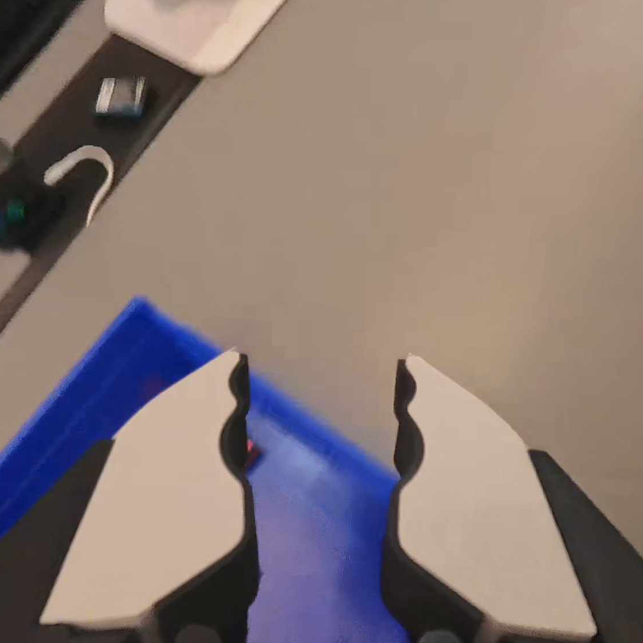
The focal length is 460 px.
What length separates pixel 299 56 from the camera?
0.476m

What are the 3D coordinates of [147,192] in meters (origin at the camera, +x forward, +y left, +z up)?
(0.441, 0.156, 0.110)

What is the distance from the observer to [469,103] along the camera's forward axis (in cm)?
43.1

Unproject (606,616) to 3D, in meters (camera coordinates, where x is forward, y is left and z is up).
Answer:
(0.057, -0.039, -0.041)

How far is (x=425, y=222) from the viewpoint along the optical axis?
1.289ft

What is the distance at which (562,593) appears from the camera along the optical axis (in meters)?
0.060

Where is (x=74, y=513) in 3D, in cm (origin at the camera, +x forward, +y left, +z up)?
(7.2, 4.1, -3.2)

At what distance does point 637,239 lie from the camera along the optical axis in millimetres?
363

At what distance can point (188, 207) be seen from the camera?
429 mm

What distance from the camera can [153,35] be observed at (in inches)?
19.96

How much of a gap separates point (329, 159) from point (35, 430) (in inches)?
12.28

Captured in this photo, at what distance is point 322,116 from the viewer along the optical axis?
447mm

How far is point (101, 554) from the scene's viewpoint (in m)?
0.065
